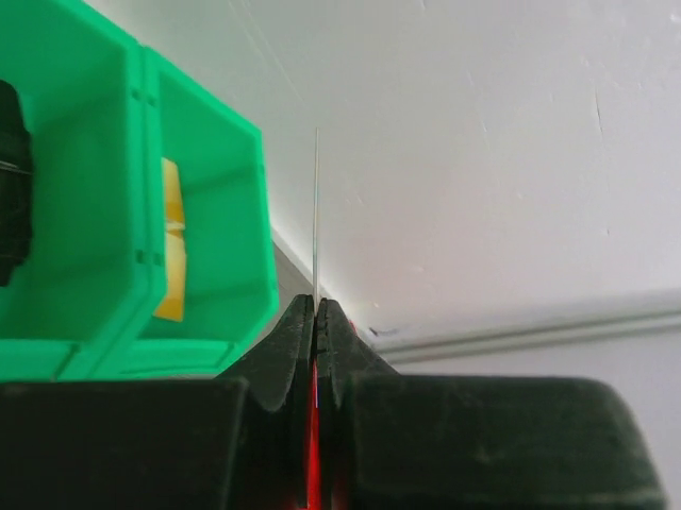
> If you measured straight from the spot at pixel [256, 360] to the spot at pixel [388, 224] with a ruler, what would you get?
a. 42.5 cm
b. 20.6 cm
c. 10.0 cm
a.
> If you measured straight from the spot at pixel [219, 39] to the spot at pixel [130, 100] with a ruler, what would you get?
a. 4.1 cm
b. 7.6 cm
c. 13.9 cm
c.
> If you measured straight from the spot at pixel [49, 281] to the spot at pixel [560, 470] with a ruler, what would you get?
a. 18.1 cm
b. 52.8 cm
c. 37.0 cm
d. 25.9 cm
d.
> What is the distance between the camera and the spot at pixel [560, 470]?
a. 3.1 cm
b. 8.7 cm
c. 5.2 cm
a.
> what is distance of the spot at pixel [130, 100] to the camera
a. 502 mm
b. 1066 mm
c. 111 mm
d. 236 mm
d.
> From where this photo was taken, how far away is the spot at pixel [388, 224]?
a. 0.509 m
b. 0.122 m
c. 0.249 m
a.
